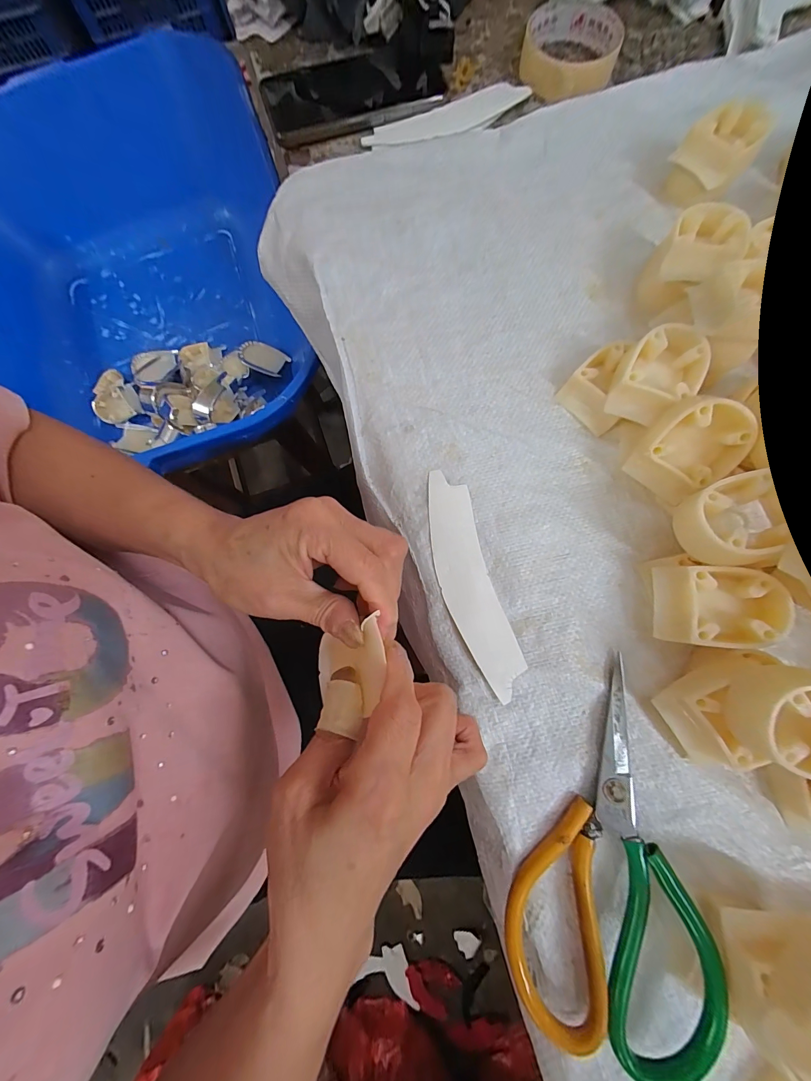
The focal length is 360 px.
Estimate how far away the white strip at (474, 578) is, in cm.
24.7
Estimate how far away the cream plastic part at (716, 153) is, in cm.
29.3
